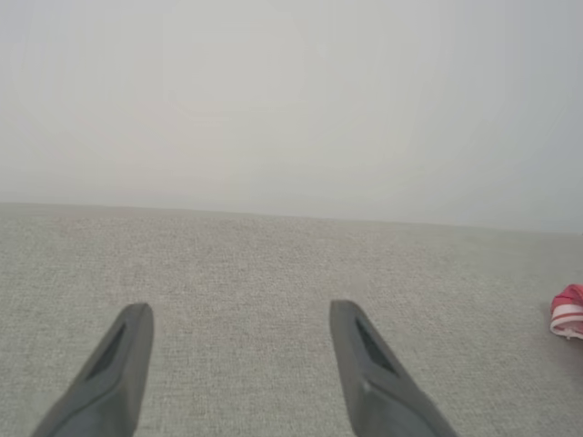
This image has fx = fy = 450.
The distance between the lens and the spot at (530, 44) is 61 centimeters.
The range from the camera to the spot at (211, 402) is 21 centimeters.
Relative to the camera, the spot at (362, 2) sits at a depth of 54 centimeters.
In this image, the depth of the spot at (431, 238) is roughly 42 centimeters.
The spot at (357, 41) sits 56 centimeters from the camera.
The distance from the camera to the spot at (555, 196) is 73 centimeters.
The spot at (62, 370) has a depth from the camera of 22 centimeters.
